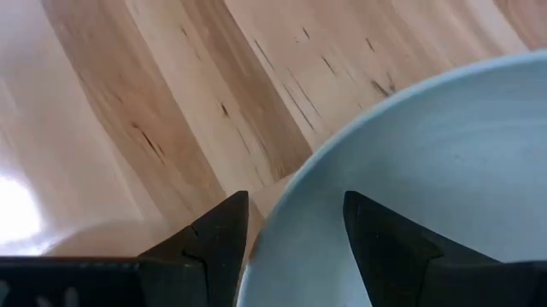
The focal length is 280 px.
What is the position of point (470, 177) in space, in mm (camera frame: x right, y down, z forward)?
(75, 8, 105)

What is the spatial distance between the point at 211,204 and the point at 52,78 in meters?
0.119

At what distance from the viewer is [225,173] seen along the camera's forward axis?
0.128m

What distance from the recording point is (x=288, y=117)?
12.3 centimetres

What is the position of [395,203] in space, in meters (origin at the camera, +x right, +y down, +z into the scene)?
(0.048, 0.019, 0.110)

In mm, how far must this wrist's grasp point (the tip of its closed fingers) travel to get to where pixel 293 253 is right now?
22

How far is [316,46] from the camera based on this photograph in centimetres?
12.1

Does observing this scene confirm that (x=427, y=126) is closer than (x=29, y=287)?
No

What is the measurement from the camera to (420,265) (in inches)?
2.38

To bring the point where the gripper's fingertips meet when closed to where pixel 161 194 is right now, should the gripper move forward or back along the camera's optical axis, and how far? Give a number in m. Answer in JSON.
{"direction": "forward", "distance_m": 0.026}

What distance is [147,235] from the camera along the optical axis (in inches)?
5.38

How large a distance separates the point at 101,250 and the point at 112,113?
7.1 cm

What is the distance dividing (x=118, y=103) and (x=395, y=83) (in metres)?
0.134

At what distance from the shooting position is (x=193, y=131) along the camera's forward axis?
13.3 centimetres

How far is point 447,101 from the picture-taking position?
0.332 feet

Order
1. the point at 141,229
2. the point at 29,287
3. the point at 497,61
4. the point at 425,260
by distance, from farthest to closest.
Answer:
the point at 141,229, the point at 497,61, the point at 425,260, the point at 29,287

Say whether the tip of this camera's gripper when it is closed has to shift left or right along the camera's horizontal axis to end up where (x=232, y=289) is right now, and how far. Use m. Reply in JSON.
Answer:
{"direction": "left", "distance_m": 0.023}

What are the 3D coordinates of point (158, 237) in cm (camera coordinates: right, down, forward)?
(-5.7, 4.0, 13.5)

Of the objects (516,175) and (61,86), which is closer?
(516,175)

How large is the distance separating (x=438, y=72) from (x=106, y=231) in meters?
0.172

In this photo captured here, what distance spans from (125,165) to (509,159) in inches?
6.65

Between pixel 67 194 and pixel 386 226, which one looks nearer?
pixel 386 226

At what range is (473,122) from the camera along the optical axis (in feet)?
0.333

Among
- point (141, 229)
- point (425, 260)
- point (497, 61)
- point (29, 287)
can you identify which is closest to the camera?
point (29, 287)

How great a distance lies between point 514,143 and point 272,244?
0.099 metres

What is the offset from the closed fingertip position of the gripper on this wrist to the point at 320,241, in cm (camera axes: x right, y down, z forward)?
(0.8, 1.6, 0.5)

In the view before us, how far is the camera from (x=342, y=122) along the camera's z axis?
11.7 cm
